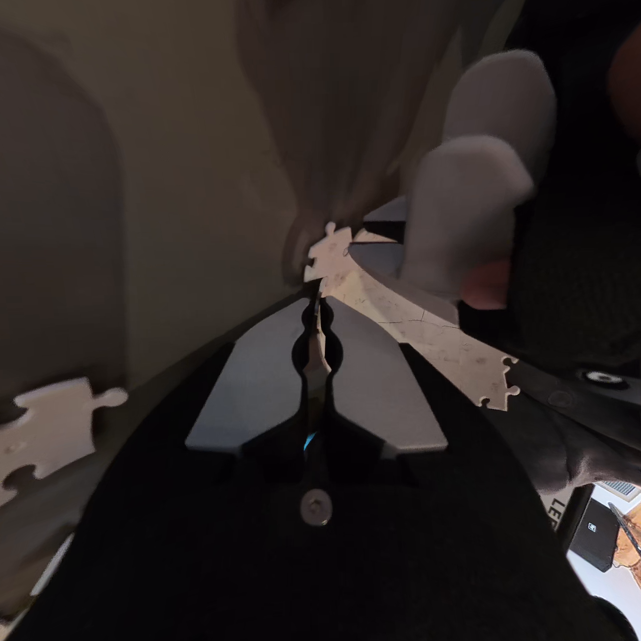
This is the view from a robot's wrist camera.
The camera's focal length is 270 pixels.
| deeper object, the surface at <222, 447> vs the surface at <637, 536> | The surface at <637, 536>. |
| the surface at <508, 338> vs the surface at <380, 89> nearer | The surface at <508, 338>. |
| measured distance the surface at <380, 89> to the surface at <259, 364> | 12.0 cm. |
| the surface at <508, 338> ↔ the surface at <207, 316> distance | 9.5 cm. |
